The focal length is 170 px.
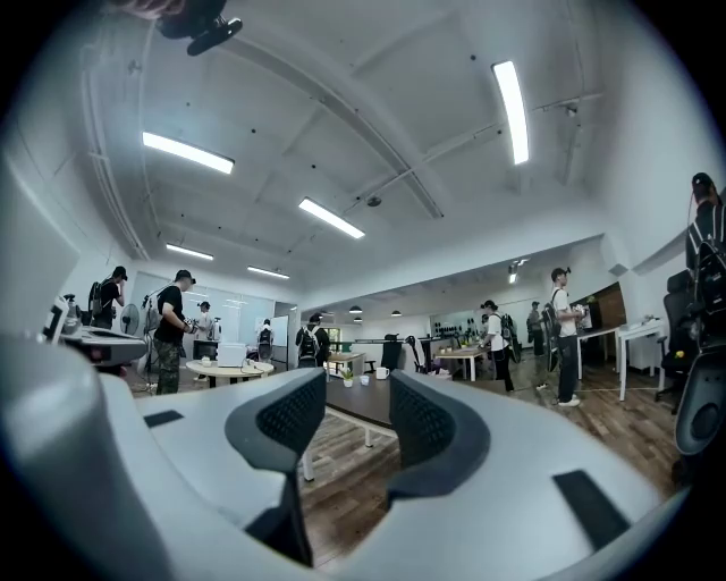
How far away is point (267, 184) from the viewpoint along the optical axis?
2623mm

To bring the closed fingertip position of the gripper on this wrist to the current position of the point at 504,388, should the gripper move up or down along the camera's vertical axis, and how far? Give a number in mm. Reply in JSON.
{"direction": "down", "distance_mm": 573}

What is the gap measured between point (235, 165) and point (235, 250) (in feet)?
11.544

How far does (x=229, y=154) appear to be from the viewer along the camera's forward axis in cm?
189.1

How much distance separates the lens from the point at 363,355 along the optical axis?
3753mm

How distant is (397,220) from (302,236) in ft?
8.137

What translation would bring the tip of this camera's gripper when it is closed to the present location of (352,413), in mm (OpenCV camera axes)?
(-41, 563, 617)

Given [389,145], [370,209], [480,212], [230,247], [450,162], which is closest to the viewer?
[389,145]

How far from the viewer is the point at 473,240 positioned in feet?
8.951

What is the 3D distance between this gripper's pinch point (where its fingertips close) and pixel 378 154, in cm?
269.7

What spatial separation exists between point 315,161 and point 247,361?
2.995 meters

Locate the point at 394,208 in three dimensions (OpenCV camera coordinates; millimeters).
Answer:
(660, -1627, 3320)

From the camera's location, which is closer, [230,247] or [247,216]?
[247,216]

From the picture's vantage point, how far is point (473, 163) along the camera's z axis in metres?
2.064

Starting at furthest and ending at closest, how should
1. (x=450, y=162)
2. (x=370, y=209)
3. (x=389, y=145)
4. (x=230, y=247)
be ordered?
(x=230, y=247)
(x=370, y=209)
(x=450, y=162)
(x=389, y=145)

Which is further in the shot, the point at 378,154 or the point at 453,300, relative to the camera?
the point at 453,300

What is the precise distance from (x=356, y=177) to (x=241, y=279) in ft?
15.743

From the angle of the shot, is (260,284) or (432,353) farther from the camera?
(260,284)

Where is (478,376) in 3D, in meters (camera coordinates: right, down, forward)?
(2.864, 2.202, 3.483)

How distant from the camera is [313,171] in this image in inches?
97.35

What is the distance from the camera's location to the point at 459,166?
2.164 meters

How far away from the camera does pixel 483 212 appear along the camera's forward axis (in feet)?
8.636

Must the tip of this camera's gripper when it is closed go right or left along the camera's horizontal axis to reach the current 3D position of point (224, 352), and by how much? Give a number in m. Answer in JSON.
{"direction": "left", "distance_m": 1.422}

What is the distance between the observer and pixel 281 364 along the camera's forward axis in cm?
472.2

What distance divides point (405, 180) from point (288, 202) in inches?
90.30

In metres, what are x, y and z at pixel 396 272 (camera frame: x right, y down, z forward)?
(0.768, -0.318, 3.783)

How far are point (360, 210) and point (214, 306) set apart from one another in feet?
16.418
